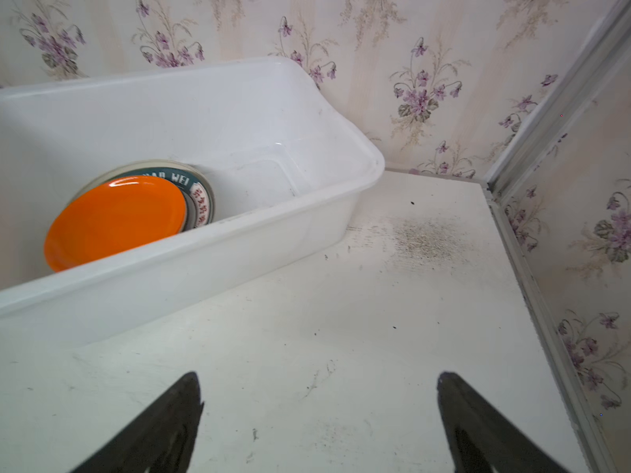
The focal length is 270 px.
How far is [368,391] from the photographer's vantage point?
303 millimetres

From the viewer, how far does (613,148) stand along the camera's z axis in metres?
0.367

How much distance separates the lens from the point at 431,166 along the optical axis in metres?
0.562

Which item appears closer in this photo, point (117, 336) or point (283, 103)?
point (117, 336)

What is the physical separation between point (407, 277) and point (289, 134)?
0.307m

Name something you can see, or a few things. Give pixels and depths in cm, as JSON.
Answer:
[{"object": "orange plate", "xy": [114, 221], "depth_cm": 33.9}]

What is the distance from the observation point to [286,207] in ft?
0.847

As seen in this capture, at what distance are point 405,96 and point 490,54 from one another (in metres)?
0.134

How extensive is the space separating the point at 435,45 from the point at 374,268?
13.62 inches

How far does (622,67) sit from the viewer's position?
1.182 ft

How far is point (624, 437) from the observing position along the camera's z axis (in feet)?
1.040

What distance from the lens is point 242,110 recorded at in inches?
18.62

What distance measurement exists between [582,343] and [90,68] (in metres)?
0.922

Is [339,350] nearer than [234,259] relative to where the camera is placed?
No

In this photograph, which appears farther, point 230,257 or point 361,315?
point 361,315

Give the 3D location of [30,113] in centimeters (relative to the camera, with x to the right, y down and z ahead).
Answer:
(-36.8, -14.9, 34.4)

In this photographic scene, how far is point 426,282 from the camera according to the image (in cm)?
39.0

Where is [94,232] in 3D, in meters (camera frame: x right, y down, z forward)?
(-0.271, -0.005, 0.327)
